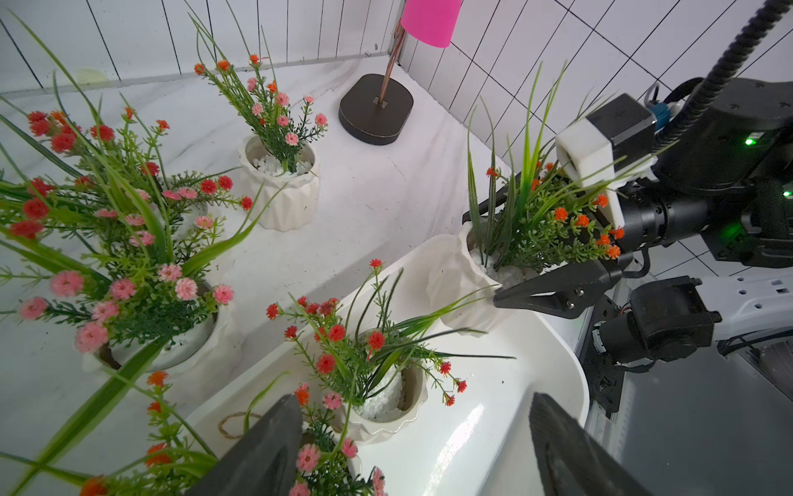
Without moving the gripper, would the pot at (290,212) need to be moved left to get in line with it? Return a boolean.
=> False
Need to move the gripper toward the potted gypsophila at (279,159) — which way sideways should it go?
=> Left
